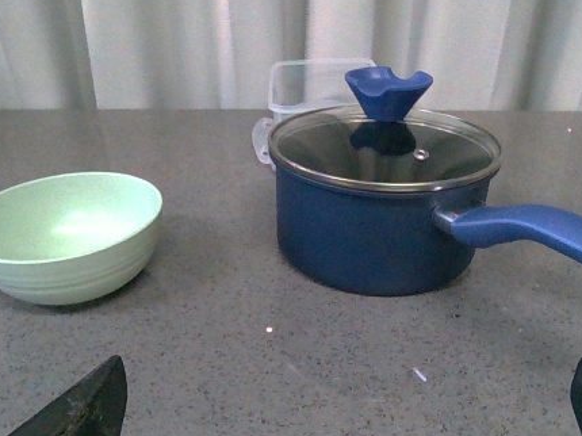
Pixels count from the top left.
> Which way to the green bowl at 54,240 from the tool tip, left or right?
left
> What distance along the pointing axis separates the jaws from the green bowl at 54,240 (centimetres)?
about 29.9 cm
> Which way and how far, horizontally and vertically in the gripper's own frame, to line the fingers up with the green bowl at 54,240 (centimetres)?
left 20.0 cm; down 13.8 cm
